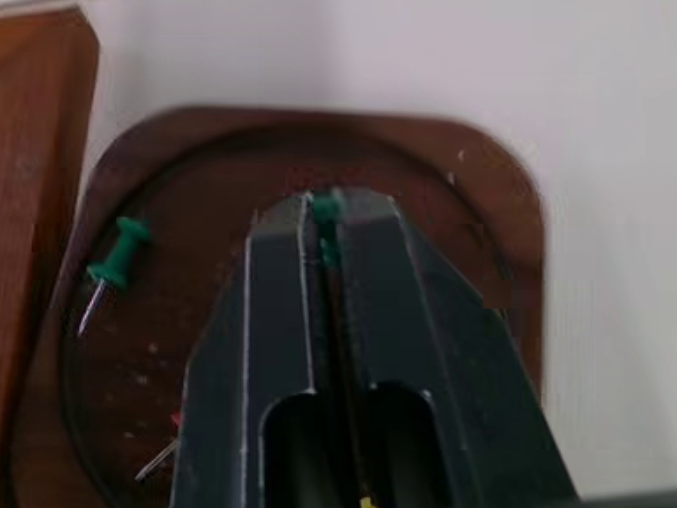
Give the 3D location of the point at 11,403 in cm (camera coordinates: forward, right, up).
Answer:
(11.5, -5.6, -2.6)

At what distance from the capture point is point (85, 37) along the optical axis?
144mm

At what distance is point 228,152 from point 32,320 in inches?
1.87

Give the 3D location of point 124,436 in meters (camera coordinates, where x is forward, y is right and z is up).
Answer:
(0.114, -0.035, -0.030)

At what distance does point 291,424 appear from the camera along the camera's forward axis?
0.064 m

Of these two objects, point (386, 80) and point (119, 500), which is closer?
point (119, 500)

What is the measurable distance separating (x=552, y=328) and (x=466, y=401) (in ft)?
0.196

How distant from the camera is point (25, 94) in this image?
134mm

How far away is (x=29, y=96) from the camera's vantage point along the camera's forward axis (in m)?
0.134

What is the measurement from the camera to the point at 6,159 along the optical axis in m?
0.128

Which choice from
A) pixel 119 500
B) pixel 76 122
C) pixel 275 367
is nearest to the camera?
pixel 275 367

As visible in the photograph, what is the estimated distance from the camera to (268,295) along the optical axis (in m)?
0.073

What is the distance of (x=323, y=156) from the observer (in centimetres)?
13.0

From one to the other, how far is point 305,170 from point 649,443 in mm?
70

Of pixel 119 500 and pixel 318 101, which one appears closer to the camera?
pixel 119 500

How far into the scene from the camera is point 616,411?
0.113 meters
